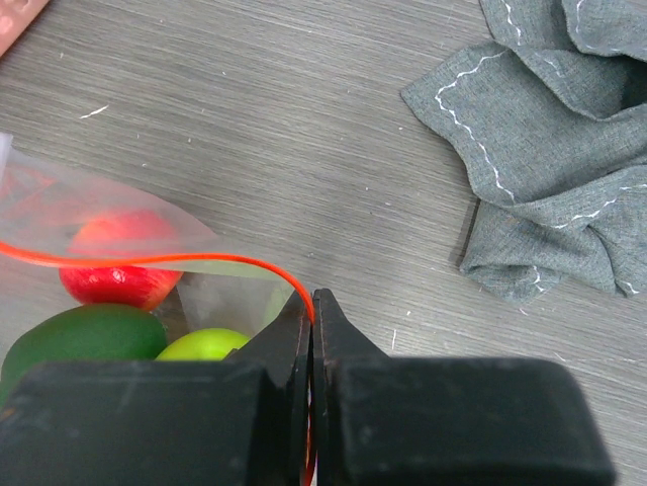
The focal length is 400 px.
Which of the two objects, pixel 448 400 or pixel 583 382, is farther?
pixel 583 382

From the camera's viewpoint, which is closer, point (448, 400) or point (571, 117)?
point (448, 400)

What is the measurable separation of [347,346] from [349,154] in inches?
10.31

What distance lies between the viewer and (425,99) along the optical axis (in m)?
0.33

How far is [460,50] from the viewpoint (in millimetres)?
326

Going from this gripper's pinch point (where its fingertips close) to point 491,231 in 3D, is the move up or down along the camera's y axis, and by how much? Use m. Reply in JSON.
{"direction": "up", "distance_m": 0.030}

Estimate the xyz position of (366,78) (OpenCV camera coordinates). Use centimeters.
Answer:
(4.1, -14.1, 33.2)

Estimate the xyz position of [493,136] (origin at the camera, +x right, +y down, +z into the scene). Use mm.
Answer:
(142, -90, 319)

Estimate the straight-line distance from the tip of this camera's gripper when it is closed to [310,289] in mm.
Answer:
178

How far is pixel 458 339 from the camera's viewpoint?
0.33m

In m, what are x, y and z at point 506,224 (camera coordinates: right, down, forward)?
(0.144, -0.018, 0.301)

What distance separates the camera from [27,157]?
1.070 feet

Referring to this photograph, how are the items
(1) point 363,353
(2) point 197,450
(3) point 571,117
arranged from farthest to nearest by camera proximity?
(3) point 571,117 → (1) point 363,353 → (2) point 197,450

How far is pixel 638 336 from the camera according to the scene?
32.9 cm

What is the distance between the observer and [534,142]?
31.0 centimetres

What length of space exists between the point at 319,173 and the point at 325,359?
26.3 cm

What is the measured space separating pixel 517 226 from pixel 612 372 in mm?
154

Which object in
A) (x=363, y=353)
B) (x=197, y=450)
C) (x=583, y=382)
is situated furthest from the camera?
(x=583, y=382)

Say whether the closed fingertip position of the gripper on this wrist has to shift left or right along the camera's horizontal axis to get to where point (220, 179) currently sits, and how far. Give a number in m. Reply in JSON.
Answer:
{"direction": "left", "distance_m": 0.078}

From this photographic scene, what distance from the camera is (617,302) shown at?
329 mm

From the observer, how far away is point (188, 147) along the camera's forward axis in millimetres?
328

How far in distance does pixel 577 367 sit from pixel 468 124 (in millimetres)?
221

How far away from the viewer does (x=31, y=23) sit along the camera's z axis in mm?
329

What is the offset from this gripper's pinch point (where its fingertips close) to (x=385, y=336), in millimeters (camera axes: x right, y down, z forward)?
(58, 55, 177)

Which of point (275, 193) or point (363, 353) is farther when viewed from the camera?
point (275, 193)

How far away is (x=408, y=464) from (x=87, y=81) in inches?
15.42

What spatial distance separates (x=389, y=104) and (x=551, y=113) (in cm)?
12.7
